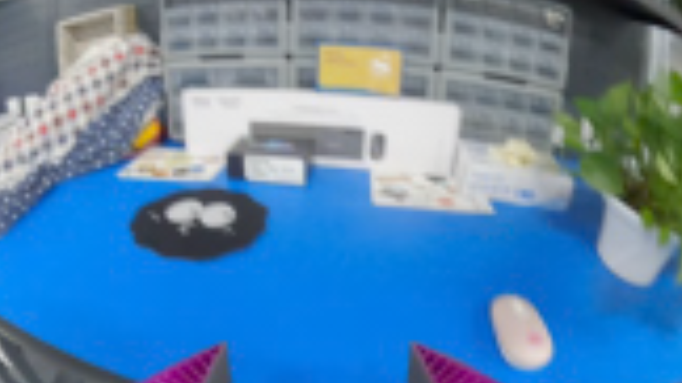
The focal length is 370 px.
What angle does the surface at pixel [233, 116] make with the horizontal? 88 degrees
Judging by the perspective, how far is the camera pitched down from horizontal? 27 degrees
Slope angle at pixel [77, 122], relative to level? 77 degrees
